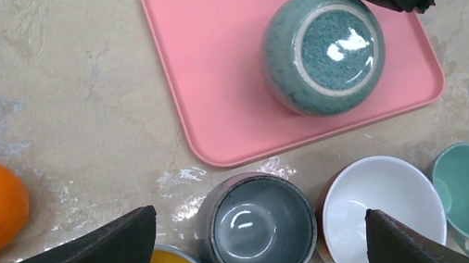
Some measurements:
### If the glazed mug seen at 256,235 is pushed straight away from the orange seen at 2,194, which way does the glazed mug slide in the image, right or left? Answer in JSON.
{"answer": "right"}

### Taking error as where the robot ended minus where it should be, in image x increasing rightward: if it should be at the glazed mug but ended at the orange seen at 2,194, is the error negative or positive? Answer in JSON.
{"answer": "negative"}

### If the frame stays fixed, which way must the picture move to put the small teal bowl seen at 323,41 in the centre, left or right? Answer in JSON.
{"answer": "left"}

